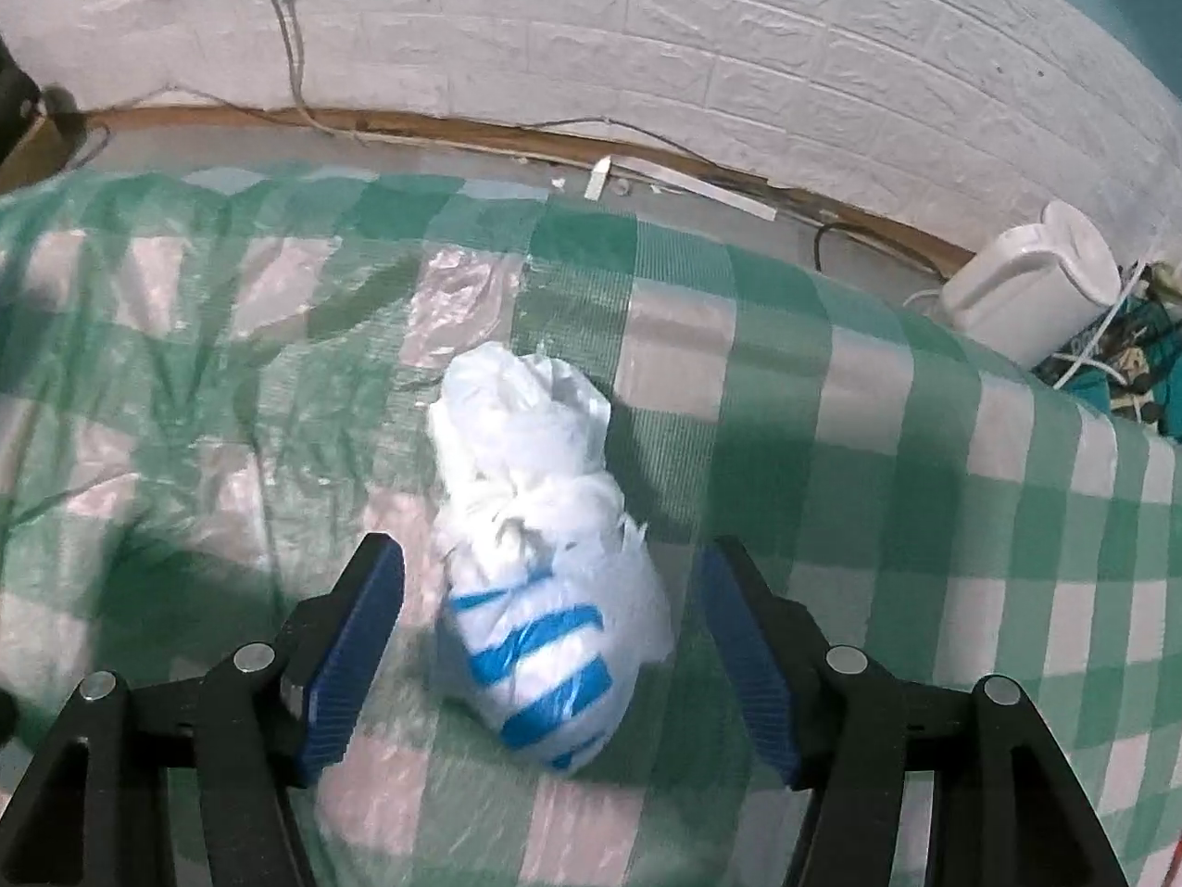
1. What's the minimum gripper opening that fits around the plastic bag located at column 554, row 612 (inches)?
1.7 inches
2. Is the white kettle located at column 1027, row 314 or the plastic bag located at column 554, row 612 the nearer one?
the plastic bag
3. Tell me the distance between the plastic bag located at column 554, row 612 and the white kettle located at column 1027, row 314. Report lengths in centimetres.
57.7 centimetres
